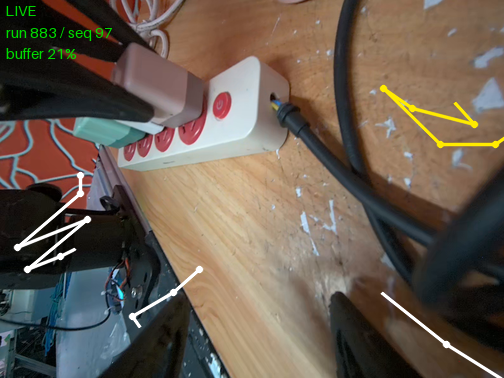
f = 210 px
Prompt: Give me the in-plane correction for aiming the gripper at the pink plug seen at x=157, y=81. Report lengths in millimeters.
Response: 55 mm left / 82 mm up.

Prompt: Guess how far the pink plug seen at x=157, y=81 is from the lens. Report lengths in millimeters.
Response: 116 mm.

